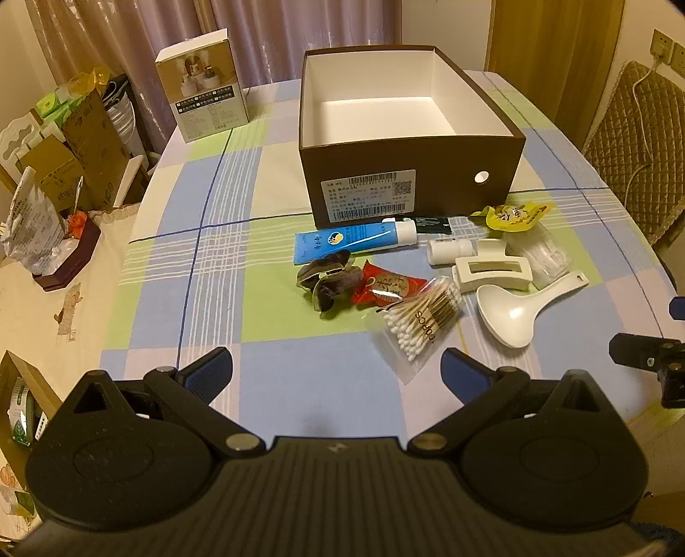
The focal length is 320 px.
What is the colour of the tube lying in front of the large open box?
The tube is blue with a white cap.

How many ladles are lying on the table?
One ladle

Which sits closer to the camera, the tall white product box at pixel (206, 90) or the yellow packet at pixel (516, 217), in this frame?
the yellow packet

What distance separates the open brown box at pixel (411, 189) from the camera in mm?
approximately 333 millimetres

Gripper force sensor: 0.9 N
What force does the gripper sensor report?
0.9 N

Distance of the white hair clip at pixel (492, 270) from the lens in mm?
approximately 306 millimetres

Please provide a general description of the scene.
A table with a checked covering holds a large open box, a tall product carton and a group of small items, including a tube, a packet of cotton swabs and a ladle. Black gripper parts are visible in the foreground, and a curtain hangs behind the table. Further boxes and assorted items are on the floor to the left.

